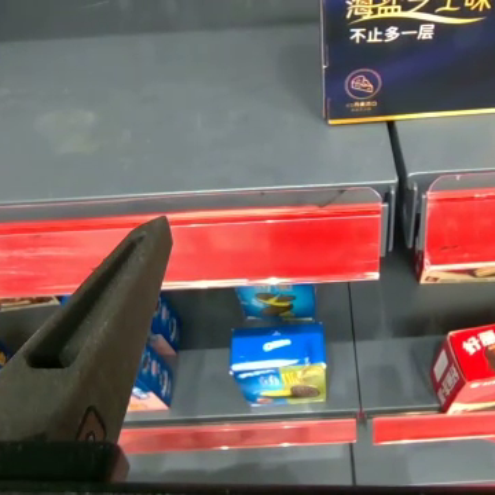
the dark blue cracker box at column 279, row 352 aperture needed - 0.095m
the dark blue cracker box at column 279, row 352 depth value - 0.453m
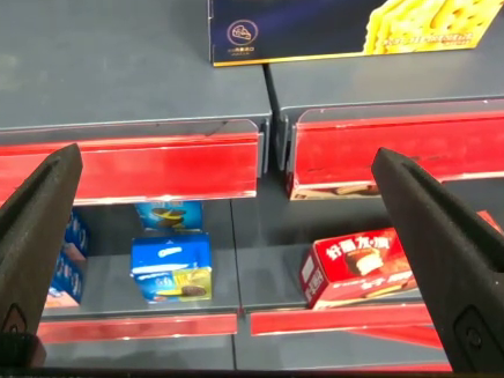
the dark blue cracker box at column 170, row 258 depth value - 0.453m
